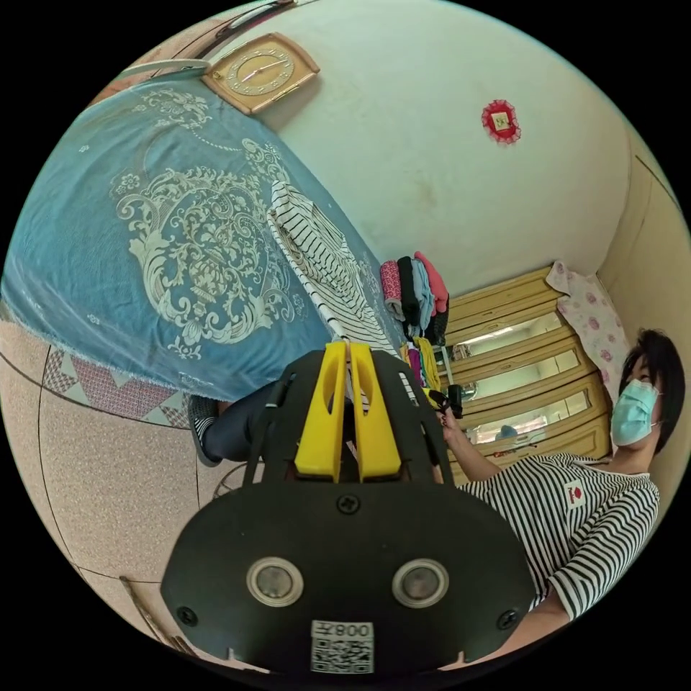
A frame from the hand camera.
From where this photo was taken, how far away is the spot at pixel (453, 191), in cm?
Close to 101.6cm.
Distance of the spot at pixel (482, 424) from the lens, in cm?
It's about 166.3cm away.
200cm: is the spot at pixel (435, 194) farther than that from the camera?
No.
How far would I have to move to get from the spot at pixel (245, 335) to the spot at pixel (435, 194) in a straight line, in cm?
Roughly 148.5cm in a straight line.
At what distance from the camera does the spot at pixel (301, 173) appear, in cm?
Estimated at 78.0cm.
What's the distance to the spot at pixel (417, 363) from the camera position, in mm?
1378mm.
